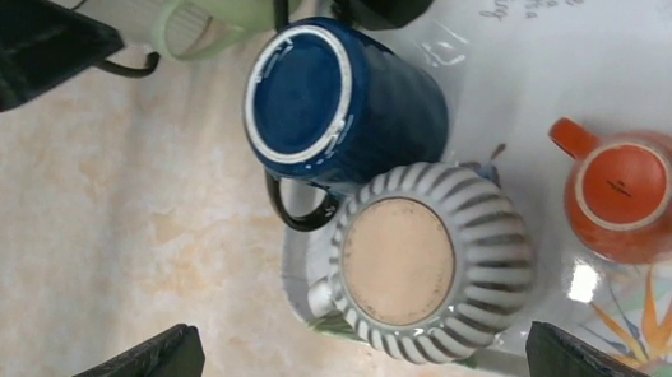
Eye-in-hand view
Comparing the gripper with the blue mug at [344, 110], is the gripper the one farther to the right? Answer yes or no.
yes

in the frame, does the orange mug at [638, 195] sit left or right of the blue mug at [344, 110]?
right

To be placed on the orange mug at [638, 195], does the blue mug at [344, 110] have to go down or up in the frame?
down

